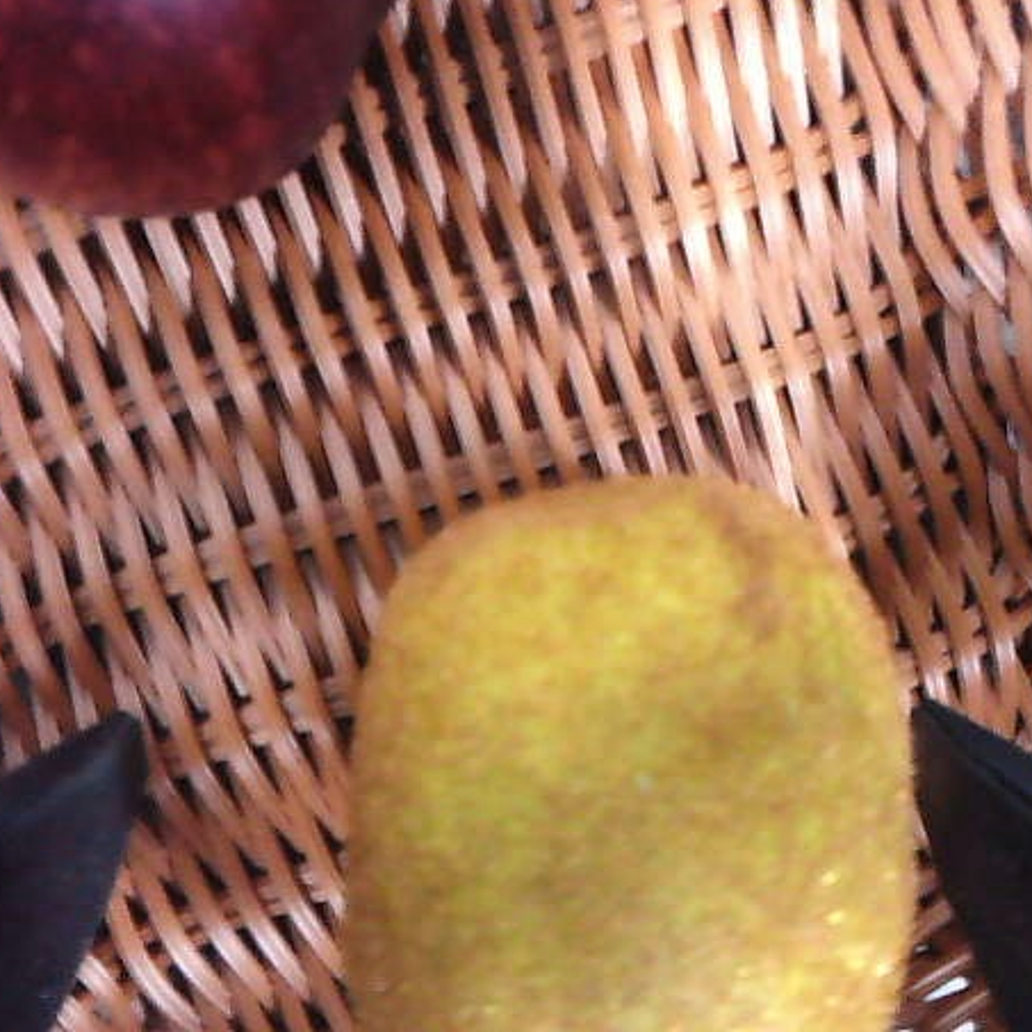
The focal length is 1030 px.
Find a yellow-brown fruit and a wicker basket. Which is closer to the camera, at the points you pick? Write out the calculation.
Yellow-brown fruit: pixel (627, 757), depth ≈ 8.9 cm
Wicker basket: pixel (584, 279), depth ≈ 13.2 cm
Compare the depths: 8.9 < 13.2
Answer: yellow-brown fruit
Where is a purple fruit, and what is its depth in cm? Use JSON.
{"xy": [101, 55], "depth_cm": 8.1}
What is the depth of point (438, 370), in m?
0.133
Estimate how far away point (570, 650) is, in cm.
9.0
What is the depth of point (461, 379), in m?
0.133
